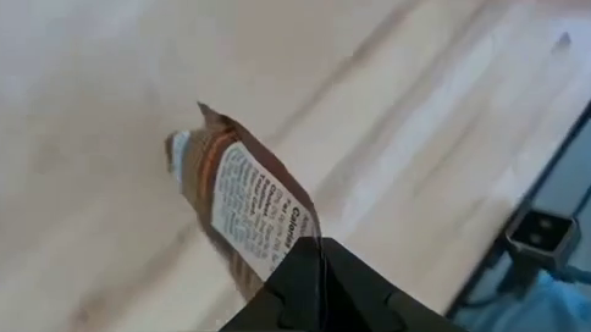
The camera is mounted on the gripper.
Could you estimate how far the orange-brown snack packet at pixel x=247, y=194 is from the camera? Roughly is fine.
~13 centimeters
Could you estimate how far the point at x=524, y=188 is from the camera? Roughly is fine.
~39 centimeters
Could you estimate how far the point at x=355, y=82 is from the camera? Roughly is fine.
~26 centimeters
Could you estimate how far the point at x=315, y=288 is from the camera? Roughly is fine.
~7 centimeters
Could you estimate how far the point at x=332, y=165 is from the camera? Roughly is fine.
~26 centimeters
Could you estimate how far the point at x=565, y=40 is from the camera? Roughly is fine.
~40 centimeters
